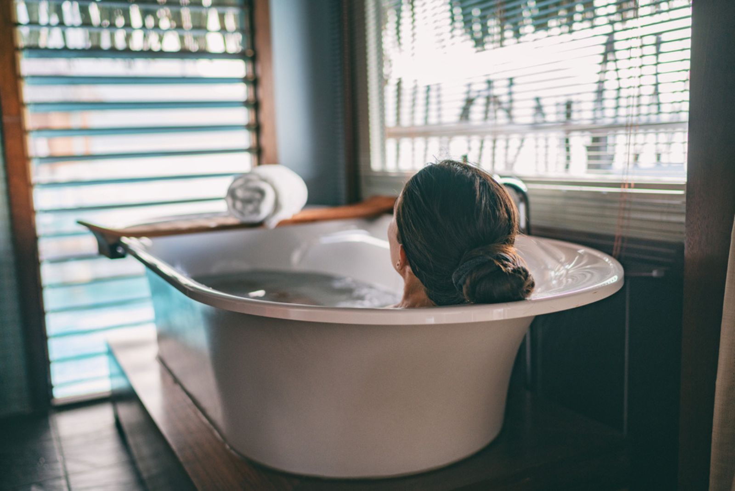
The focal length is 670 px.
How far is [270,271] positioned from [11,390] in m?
1.18

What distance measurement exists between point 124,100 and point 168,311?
1169 mm

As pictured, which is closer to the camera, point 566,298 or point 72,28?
point 566,298

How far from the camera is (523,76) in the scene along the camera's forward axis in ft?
6.93

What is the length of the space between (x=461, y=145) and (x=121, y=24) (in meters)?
1.55

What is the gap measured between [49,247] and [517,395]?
2.06 meters

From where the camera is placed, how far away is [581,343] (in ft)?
6.12

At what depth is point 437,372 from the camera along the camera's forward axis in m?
1.38

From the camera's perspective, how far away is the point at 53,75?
2.75 m

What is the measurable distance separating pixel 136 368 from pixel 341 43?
181 centimetres

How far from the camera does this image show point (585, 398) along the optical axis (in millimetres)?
1877

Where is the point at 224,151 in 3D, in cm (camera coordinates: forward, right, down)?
(312, -67, -44)

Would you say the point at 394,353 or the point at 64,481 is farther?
the point at 64,481

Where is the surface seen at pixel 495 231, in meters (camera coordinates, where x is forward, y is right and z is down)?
(1.30, 0.25, -0.03)

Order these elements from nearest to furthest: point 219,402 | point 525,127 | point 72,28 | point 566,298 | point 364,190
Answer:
1. point 566,298
2. point 219,402
3. point 525,127
4. point 72,28
5. point 364,190

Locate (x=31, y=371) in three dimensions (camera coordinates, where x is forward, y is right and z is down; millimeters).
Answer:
(2787, -1401, 526)

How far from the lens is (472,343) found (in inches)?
54.0

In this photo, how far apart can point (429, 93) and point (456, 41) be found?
0.28 meters

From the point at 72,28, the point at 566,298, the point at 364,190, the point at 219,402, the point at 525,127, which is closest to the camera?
the point at 566,298

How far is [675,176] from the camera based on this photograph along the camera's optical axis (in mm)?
1656

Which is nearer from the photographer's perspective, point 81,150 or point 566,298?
point 566,298

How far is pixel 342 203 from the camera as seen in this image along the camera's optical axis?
11.2 ft

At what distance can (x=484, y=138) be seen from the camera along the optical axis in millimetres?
2350
